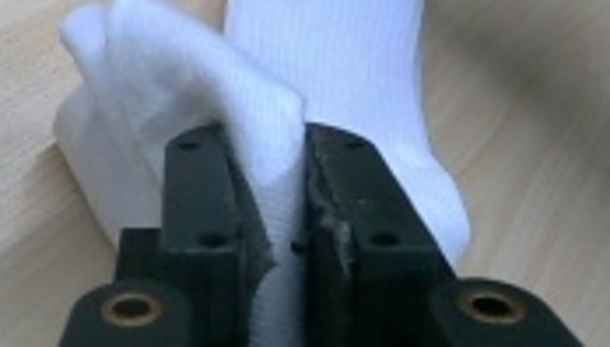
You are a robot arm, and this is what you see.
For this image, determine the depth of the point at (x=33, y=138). The point at (x=33, y=138) is at a depth of 18.0 centimeters.
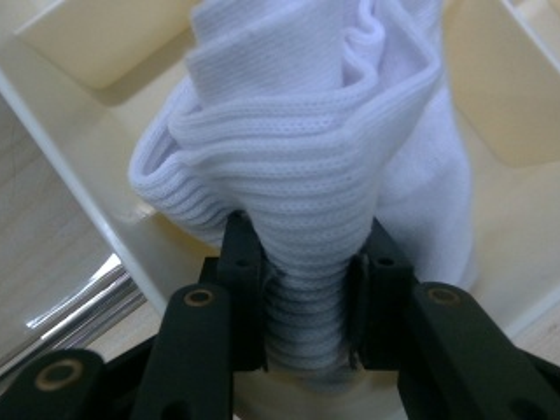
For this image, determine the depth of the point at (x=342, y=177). The point at (x=342, y=177) is at a depth of 7.1 centimeters.
